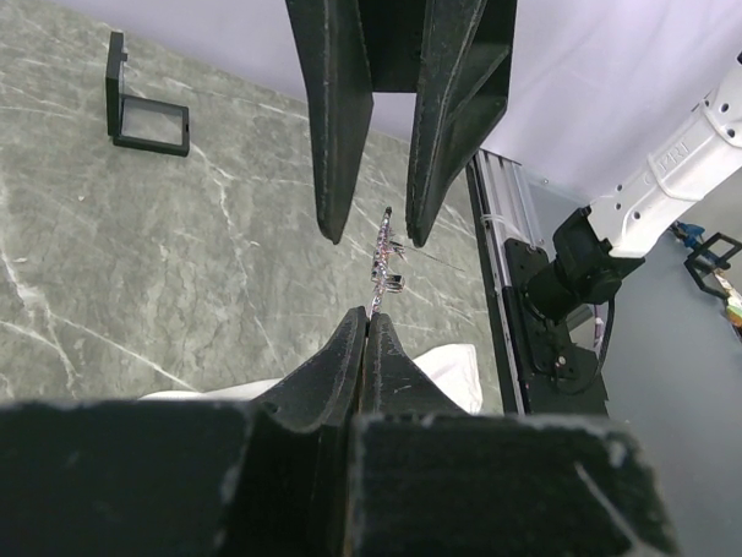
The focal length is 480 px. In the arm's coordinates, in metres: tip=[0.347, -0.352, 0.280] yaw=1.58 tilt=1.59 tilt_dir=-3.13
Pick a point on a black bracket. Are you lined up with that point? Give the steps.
Black bracket: at (120, 103)
Where the gripper would land if it went straight down: (231, 512)
Gap right in the image: about -0.185 m
Gap up in the image: about 0.320 m
Image right, in the arm's axes = (cos(yaw), sin(yaw)) = (cos(1.58), sin(1.58)) = (-0.009, 1.000)
Image up, in the arm's axes = (-sin(yaw), cos(yaw)) = (-1.000, -0.009)
Move = gap right * image right + gap up * image up = -0.185 * (-0.009, 1.000) + 0.320 * (-1.000, -0.009) = (-0.318, -0.188) m
Target = tip + move = (0.347, -0.352) + (-0.318, -0.188) = (0.029, -0.540) m
Distance to move = sqrt((-0.318)^2 + (-0.188)^2) = 0.369 m
Lined up (within 0.02 m)? 0.369 >= 0.02, so no
